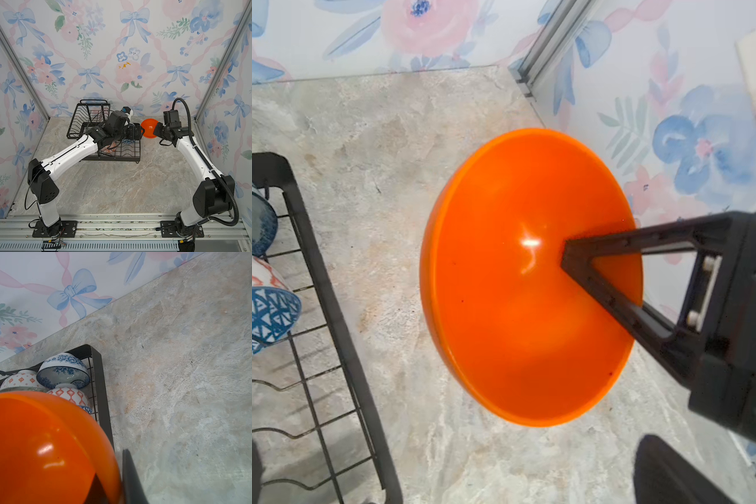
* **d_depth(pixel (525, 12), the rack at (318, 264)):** 27.3 cm
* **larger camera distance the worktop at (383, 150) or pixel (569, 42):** pixel (569, 42)
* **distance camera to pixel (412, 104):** 50.5 cm
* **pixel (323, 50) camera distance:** 43.4 cm
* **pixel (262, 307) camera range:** 29.4 cm
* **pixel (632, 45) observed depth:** 57.5 cm
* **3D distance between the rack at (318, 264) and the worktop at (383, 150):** 19.1 cm
